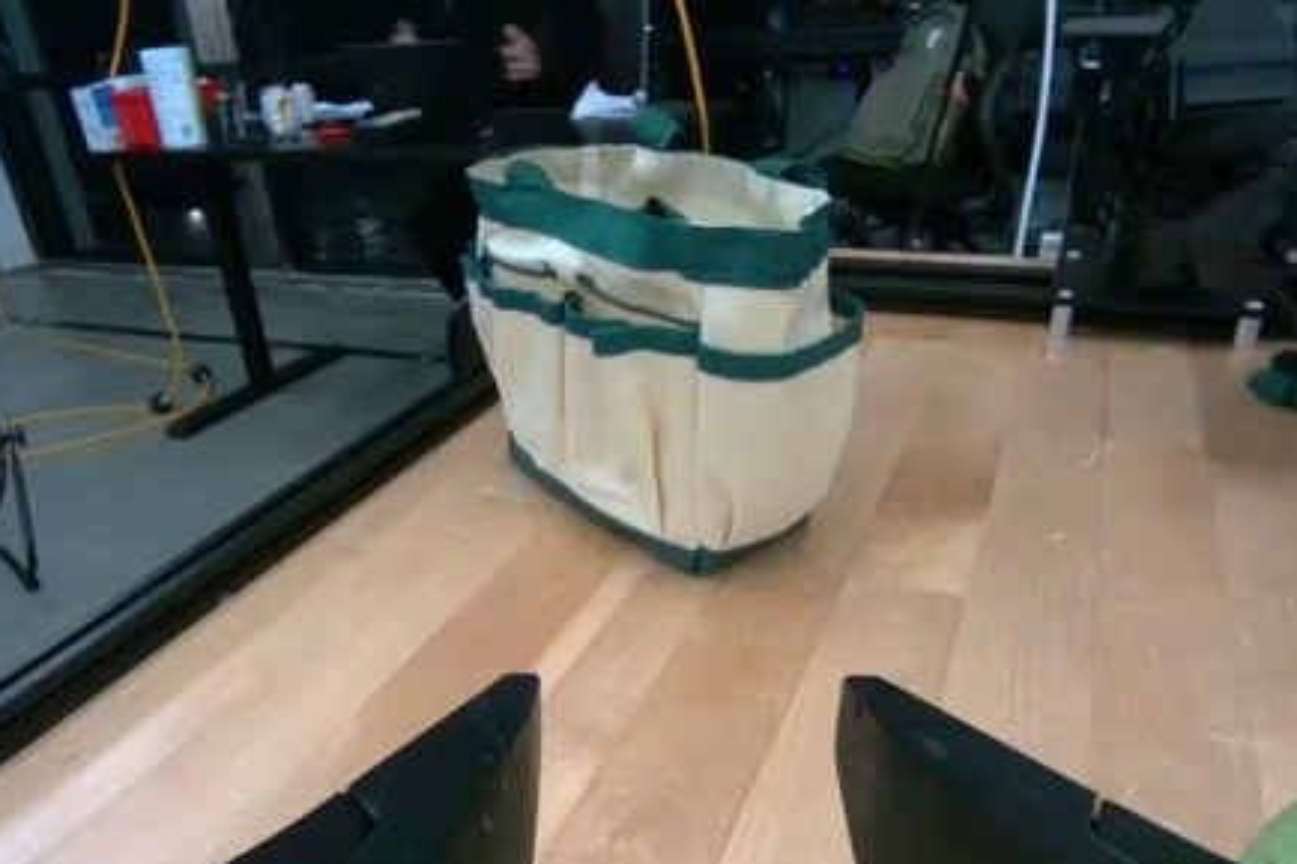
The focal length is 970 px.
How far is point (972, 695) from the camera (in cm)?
31.9
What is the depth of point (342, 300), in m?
3.605
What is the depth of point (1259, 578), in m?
0.368
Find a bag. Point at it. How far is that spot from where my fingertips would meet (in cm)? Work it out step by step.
Where the fingertips would meet: pixel (687, 717), depth ≈ 11.0 cm
Bag: pixel (664, 327), depth ≈ 35.7 cm
Forward = object depth − fingertip depth = 35.7 − 11.0 = 24.7 cm
Right of the fingertips ≈ 1.5 cm
Down from the fingertips ≈ -10.0 cm
Straight-line distance = √(forward² + right² + down²) = √(24.7² + 1.5² + (-10.0)²) = 26.7 cm
